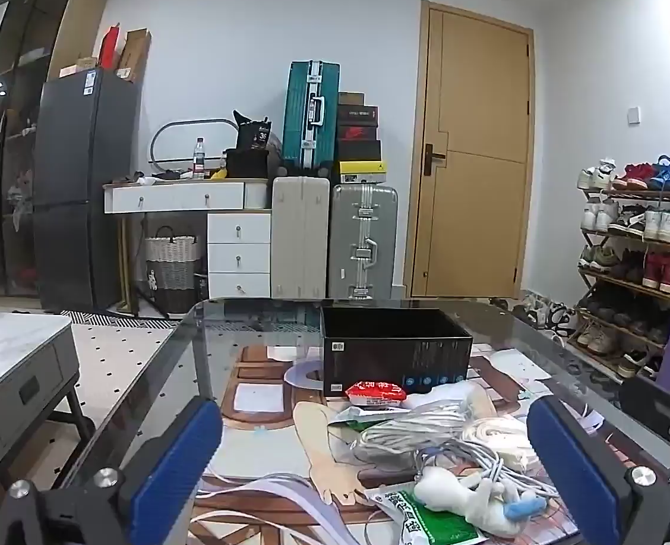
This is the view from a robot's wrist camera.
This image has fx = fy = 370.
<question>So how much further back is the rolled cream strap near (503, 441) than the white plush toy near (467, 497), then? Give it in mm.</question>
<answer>76 mm.</answer>
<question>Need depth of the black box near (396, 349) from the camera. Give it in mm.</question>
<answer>398 mm.</answer>
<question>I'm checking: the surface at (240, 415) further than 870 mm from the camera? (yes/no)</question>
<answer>No.</answer>
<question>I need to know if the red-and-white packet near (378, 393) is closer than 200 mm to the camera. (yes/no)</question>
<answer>No.</answer>
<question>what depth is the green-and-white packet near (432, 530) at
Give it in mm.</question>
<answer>196 mm.</answer>
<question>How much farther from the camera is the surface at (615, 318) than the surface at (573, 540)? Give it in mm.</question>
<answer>1156 mm.</answer>
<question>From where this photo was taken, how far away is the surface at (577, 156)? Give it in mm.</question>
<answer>1919 mm.</answer>
